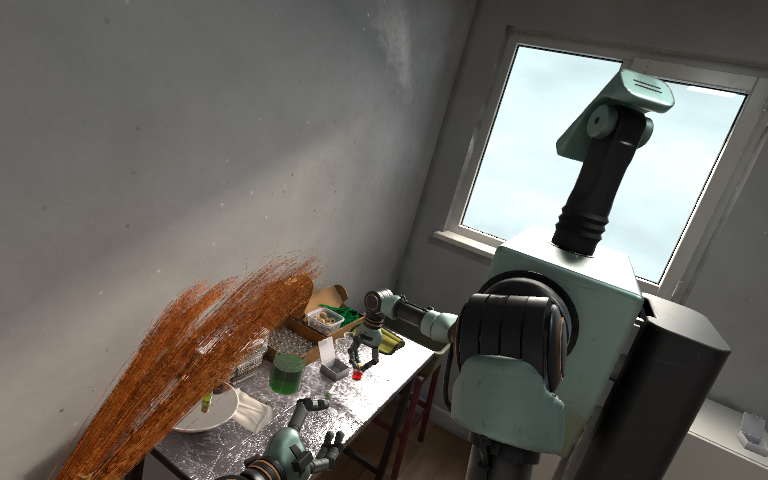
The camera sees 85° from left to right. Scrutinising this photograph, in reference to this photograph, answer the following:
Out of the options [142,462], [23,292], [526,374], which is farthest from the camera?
[142,462]

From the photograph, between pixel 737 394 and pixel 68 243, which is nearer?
pixel 68 243

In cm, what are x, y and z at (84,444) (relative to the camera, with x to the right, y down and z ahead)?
(-52.1, 35.5, 72.8)

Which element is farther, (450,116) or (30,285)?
(450,116)

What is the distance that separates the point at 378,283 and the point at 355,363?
914 millimetres

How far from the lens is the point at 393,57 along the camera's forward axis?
5.198 ft

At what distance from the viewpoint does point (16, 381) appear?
81.3cm

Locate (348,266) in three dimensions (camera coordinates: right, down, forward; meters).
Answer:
(-0.158, 0.118, 1.866)

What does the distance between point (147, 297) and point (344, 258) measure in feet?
2.941

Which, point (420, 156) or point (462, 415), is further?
point (420, 156)

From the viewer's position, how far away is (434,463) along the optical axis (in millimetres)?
2144

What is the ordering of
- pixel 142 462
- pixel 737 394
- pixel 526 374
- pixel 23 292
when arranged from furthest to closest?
1. pixel 737 394
2. pixel 142 462
3. pixel 23 292
4. pixel 526 374

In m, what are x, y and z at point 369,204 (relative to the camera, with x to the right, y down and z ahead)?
(-0.063, -0.155, 1.833)

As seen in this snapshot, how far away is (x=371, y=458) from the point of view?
2.067 metres

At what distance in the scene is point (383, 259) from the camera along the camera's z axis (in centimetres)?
218.6

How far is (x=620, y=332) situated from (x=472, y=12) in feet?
6.646

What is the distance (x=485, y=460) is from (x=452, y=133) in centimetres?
199.5

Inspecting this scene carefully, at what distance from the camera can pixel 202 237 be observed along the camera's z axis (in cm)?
108.8

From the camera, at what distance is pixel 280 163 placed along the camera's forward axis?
1247 millimetres

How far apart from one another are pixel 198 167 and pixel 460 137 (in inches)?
59.17

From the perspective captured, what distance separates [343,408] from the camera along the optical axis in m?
1.223

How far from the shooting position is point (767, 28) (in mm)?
1600

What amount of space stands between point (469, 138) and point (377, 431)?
5.352ft
